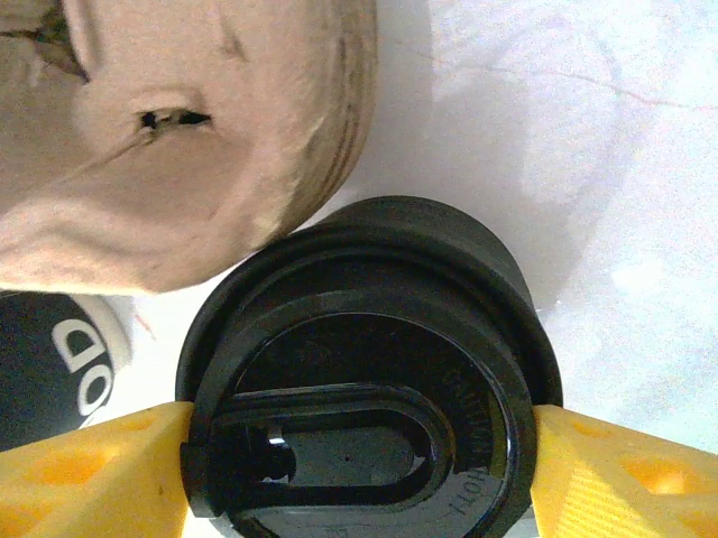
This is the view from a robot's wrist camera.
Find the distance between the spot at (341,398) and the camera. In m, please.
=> 0.082 meters
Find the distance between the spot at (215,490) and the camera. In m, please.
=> 0.085 meters
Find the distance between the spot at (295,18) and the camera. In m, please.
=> 0.073 meters
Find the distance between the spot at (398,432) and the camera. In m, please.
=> 0.084 meters
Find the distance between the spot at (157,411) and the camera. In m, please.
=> 0.085 meters
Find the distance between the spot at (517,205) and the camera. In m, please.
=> 0.133 meters
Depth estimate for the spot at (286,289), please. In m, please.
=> 0.084 meters
